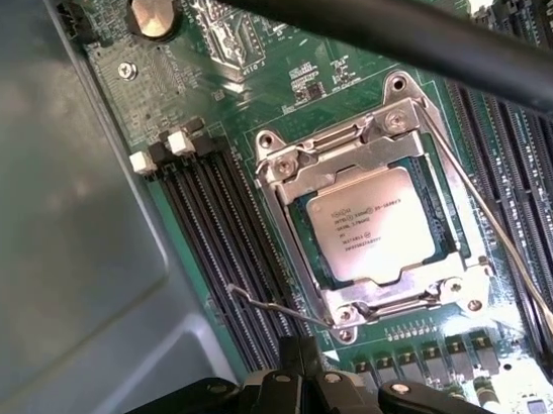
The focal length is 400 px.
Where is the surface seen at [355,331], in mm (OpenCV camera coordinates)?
(36, 57, 179)

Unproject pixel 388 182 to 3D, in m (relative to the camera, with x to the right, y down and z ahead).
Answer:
(0.043, -0.009, 0.153)

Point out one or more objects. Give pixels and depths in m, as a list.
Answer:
- cpu (375, 233): 0.159 m
- thin latch lever (508, 243): 0.153 m
- motherboard (249, 38): 0.162 m

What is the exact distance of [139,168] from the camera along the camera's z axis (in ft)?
0.542

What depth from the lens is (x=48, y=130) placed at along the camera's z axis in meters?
0.148

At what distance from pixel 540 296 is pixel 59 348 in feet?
0.574

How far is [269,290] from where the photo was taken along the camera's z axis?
0.604ft

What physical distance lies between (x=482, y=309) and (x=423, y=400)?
8.4cm

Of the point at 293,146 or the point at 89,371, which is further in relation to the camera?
the point at 293,146

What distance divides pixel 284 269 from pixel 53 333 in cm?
9.6

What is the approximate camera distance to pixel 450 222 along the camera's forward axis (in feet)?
0.509

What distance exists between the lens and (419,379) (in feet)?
0.566

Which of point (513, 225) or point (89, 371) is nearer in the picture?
point (89, 371)

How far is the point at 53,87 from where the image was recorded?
15.9 cm

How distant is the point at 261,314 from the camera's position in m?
0.188

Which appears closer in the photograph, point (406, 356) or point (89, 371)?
point (89, 371)

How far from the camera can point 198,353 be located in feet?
0.624

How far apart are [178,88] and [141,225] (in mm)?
63
